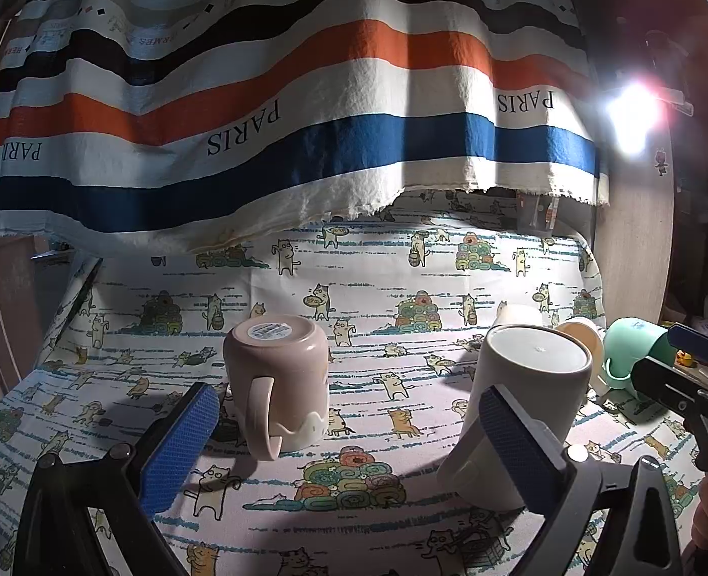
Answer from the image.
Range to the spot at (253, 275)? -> Roughly 42.8 centimeters
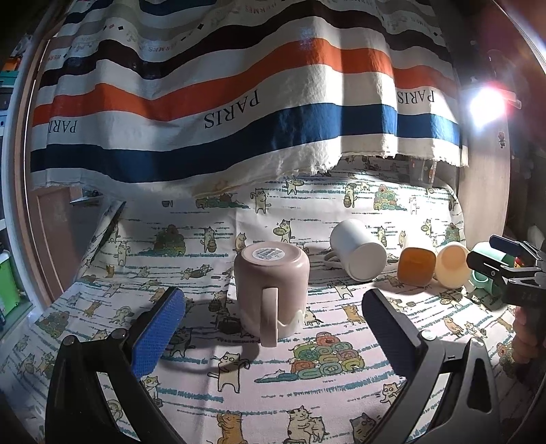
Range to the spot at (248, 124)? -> Roughly 32.2 centimeters
